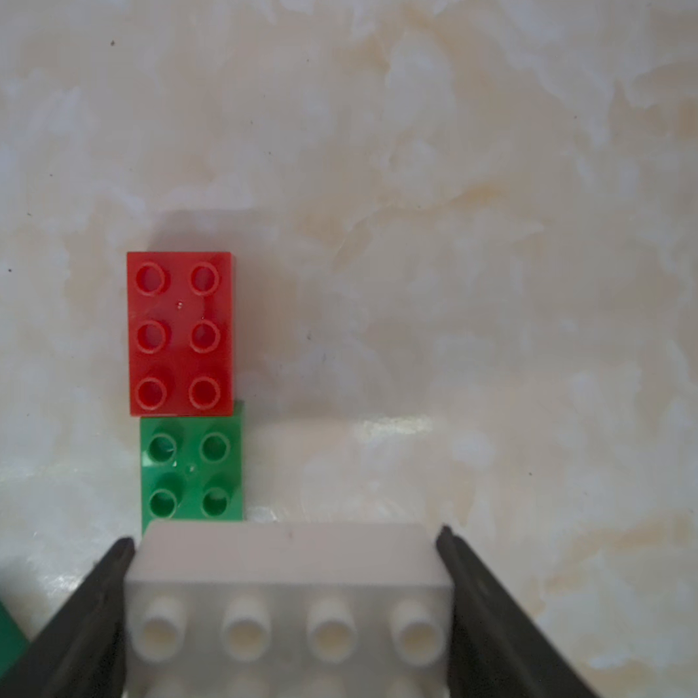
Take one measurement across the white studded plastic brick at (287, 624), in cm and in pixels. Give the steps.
Actual size ~ 5.6 cm
Edges: (127, 624), (450, 624)
Size in pixels = 450 - 127 = 323 px
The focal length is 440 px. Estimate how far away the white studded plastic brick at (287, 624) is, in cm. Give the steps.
Depth = focal length * actual size / size in pixels = 440 * 5.6 / 323 = 7.6 cm
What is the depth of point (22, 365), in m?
0.154
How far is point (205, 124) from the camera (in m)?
0.152
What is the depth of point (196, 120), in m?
0.152
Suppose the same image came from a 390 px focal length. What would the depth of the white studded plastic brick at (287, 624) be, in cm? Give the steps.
Depth = focal length * actual size / size in pixels = 390 * 5.6 / 323 = 6.8 cm
